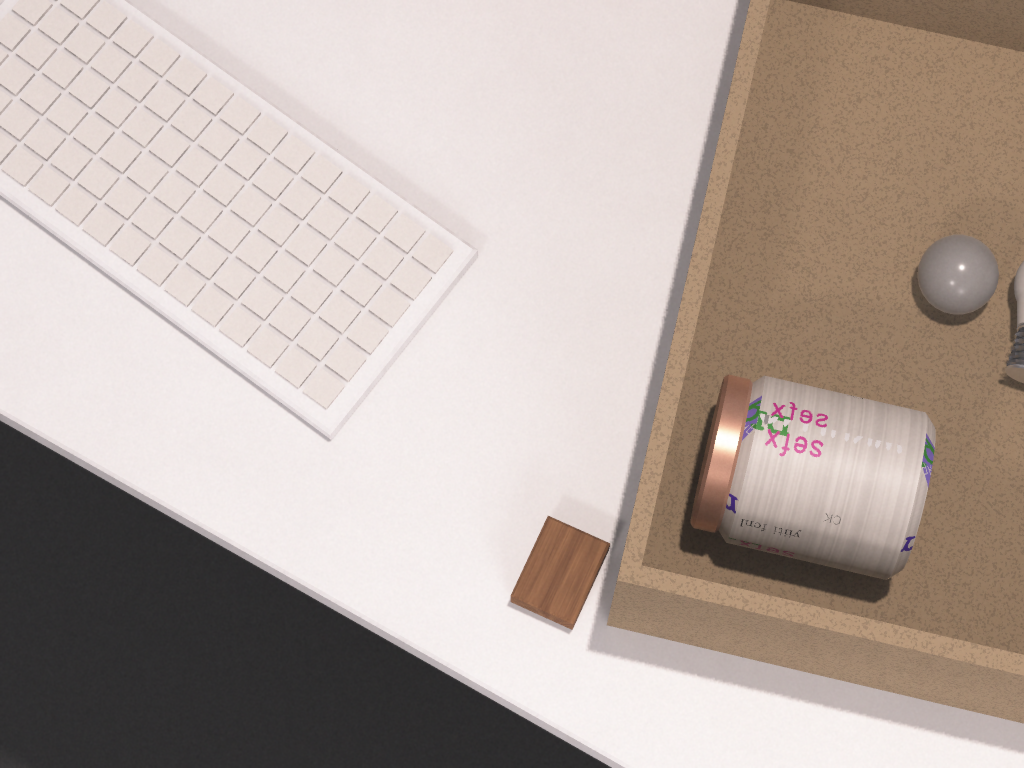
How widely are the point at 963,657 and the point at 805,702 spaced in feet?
0.441

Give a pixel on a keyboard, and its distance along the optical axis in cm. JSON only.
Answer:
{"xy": [215, 204], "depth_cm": 131.2}

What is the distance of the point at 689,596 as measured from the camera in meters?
1.146

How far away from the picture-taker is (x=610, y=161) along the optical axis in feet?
4.380

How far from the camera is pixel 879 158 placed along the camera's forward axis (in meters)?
1.333

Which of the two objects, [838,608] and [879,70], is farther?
[879,70]

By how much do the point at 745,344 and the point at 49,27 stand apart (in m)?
0.423

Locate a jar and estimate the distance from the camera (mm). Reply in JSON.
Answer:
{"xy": [815, 475], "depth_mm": 1194}

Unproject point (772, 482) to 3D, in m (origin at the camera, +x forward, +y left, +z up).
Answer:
(1.196, -0.129, -0.049)

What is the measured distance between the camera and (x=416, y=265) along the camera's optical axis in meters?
1.303

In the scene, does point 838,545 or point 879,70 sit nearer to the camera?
point 838,545

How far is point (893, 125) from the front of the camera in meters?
1.339

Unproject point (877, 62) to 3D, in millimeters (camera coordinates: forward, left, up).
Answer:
(1349, -204, 180)

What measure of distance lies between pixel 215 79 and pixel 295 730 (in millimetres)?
970

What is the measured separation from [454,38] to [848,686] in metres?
0.420

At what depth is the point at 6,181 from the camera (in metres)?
1.315

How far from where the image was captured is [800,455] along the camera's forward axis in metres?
1.196

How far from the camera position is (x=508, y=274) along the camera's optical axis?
1.317 meters
